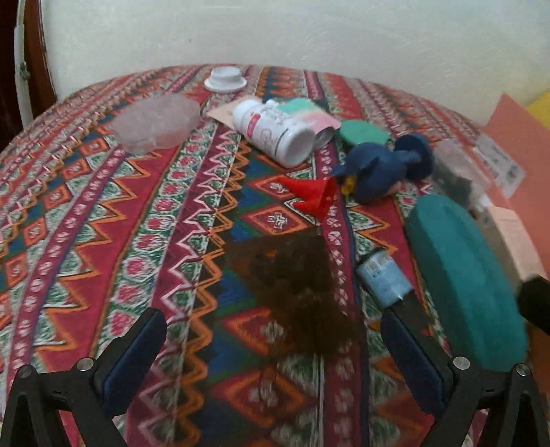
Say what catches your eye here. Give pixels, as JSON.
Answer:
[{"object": "brown tuft", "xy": [292, 292]}]

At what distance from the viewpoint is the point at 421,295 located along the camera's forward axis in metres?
0.142
